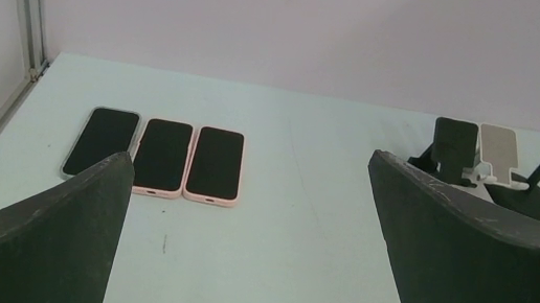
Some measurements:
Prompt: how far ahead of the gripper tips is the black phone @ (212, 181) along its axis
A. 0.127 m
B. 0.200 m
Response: B

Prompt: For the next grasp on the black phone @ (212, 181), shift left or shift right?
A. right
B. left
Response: B

